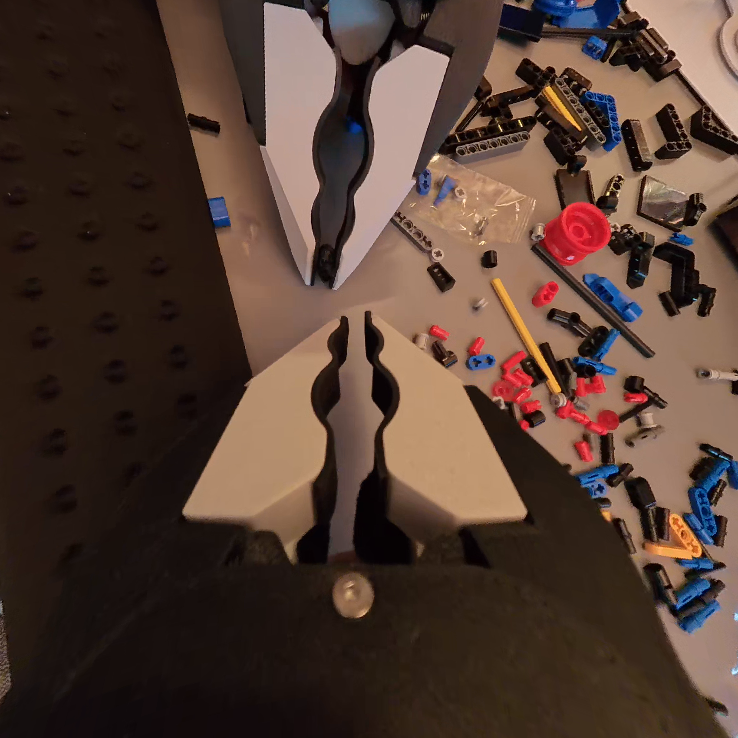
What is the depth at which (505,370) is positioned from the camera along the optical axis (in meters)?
0.193

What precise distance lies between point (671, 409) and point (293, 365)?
0.227 metres

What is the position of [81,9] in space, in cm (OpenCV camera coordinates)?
(-14.4, -18.0, 16.0)

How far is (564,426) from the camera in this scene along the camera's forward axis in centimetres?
19.6

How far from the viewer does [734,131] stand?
26.4 cm

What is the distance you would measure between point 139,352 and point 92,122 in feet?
0.373

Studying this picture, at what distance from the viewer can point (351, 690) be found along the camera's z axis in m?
0.043

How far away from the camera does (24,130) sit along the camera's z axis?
0.475 feet

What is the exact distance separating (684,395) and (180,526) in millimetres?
267

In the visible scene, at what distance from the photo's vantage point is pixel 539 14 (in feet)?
0.789

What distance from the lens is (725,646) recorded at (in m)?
0.190

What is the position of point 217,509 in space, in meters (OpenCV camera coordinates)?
(-0.028, 0.026, 0.065)

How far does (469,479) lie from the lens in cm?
7.2

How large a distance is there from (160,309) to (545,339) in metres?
0.199

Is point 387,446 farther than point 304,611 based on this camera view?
Yes

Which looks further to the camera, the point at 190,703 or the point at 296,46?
the point at 296,46

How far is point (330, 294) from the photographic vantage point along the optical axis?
182mm

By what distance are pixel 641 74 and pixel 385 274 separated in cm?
27.0

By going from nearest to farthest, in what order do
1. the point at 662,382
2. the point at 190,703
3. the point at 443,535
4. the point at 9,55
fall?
the point at 190,703
the point at 443,535
the point at 9,55
the point at 662,382

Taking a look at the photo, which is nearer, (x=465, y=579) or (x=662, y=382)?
(x=465, y=579)

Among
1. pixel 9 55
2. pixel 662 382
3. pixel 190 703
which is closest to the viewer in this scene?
pixel 190 703

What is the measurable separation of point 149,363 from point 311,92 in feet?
0.398

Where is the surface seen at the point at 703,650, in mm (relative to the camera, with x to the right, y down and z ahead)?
(165, 139, 188)
